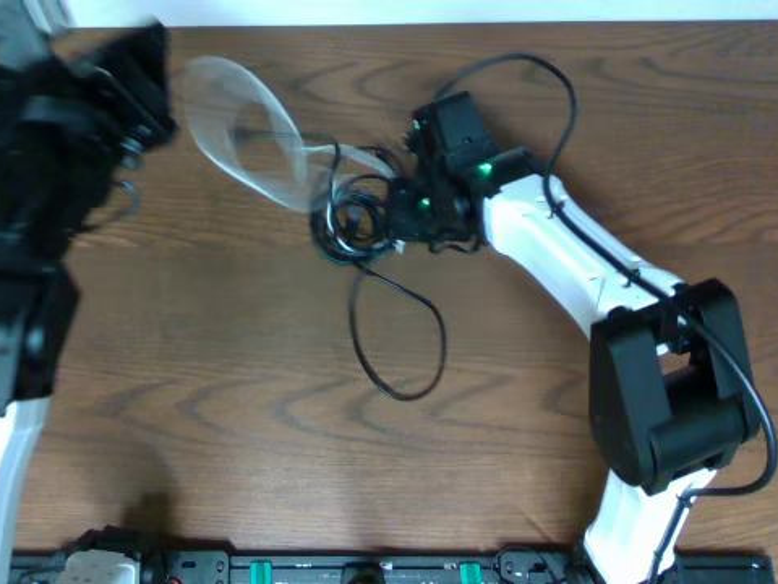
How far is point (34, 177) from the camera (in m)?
0.385
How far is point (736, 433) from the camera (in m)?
0.492
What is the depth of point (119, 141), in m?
0.466
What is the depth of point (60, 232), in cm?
43.0
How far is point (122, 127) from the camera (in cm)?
46.7
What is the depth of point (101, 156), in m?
0.453
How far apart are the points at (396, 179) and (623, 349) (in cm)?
39.3
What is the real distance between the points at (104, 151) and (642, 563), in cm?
54.4
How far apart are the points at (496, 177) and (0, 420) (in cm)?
44.6
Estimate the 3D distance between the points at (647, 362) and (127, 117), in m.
0.364
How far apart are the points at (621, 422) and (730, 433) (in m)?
0.072
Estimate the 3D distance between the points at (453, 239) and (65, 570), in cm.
51.6
